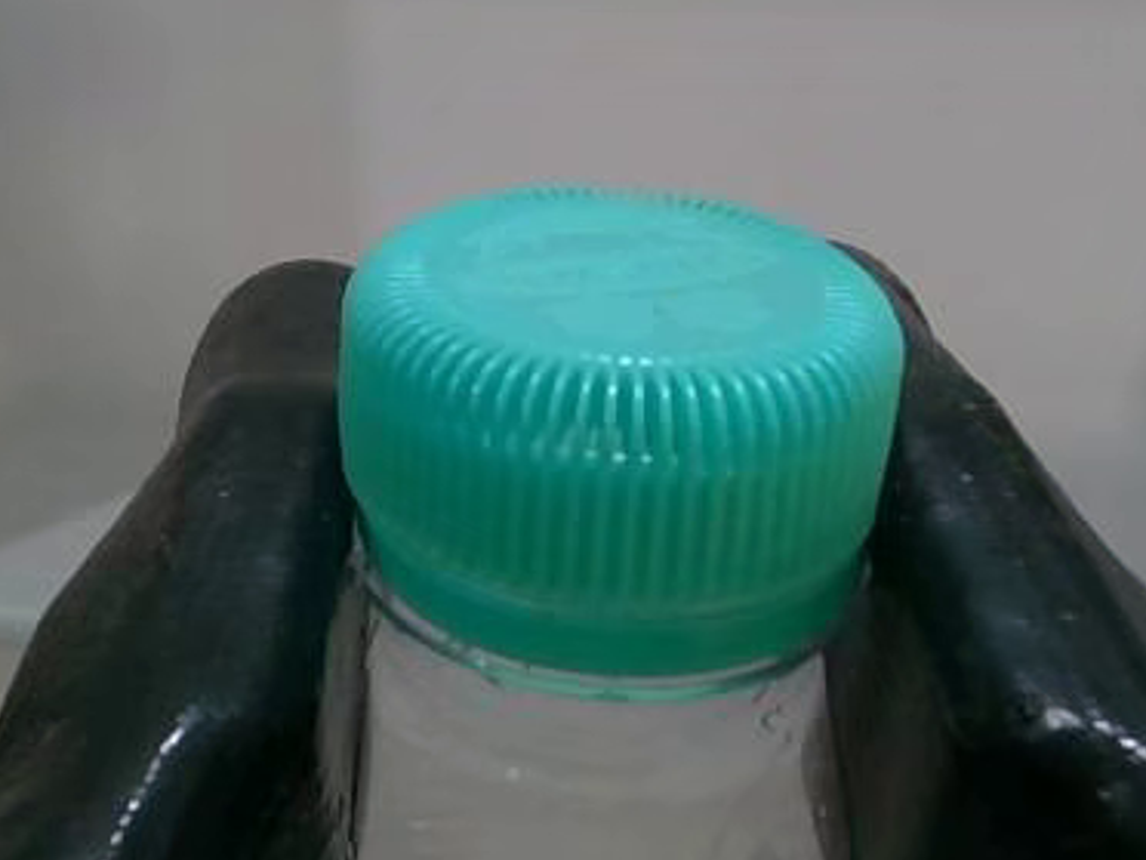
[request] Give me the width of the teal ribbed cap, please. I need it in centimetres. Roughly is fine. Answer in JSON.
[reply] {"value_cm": 3}
